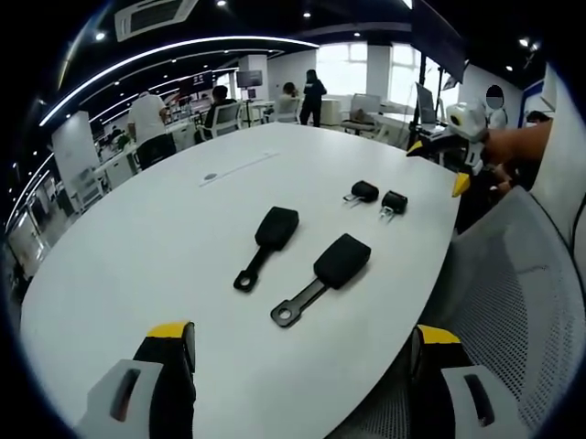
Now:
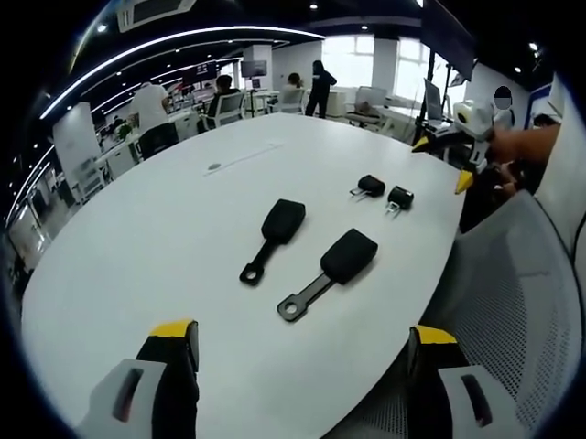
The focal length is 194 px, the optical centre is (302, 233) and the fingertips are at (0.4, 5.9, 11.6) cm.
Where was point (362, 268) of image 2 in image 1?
[355, 272]
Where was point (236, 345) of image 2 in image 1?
[231, 350]
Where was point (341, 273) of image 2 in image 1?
[334, 278]
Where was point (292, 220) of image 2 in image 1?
[286, 227]
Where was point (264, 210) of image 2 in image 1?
[258, 218]
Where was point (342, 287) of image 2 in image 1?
[336, 292]
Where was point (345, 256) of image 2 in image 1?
[338, 261]
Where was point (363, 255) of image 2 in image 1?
[356, 260]
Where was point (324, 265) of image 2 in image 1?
[317, 271]
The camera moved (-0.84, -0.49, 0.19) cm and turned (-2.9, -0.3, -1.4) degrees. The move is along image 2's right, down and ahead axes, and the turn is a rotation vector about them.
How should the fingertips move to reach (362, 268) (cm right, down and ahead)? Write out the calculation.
In image 1: (355, 272)
Lens distortion: small
With the camera's turn undone = (355, 272) rotated by (2.9, 0.3, 1.4) degrees = (355, 263)
Parallax in x = 355 - 362 = -7 px, too small to triangulate
Depth by eye ~ 24.5 cm
Right of the camera ~ 7.9 cm
Down from the camera ~ 4.6 cm
From the fingertips = (right, down, depth) - fingertips = (7.9, 4.6, 24.5) - (0.4, 5.9, 11.6) = (7.5, -1.3, 12.9) cm
Would closing now pinch that exact spot? no
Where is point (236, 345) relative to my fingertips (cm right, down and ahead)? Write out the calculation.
In image 1: (231, 350)
Lens distortion: too large to triangulate
Depth by eye ~ 18.2 cm
Right of the camera ~ -7.3 cm
Down from the camera ~ 12.4 cm
From the fingertips = (right, down, depth) - fingertips = (-7.3, 12.4, 18.2) - (0.4, 5.9, 11.6) = (-7.7, 6.5, 6.6) cm
Would closing now pinch that exact spot? no
